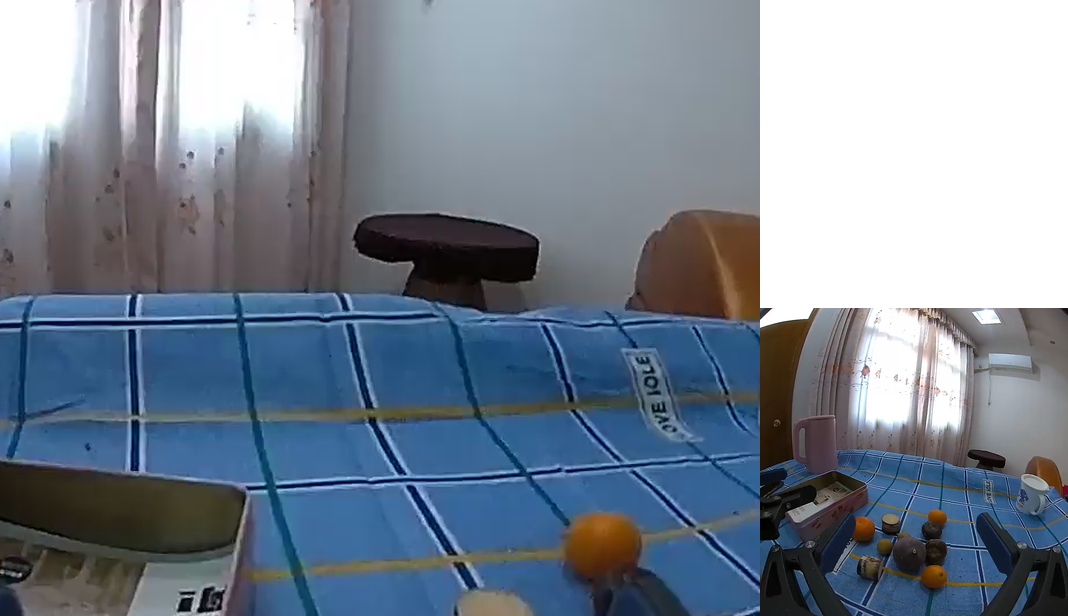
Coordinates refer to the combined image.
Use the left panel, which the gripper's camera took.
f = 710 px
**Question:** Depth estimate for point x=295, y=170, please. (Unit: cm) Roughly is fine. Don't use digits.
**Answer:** two hundred twenty-nine centimetres

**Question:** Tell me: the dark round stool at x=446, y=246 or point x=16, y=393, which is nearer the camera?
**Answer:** point x=16, y=393

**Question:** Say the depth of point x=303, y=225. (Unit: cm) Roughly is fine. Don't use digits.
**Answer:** two hundred forty-one centimetres

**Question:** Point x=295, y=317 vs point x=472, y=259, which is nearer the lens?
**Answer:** point x=295, y=317

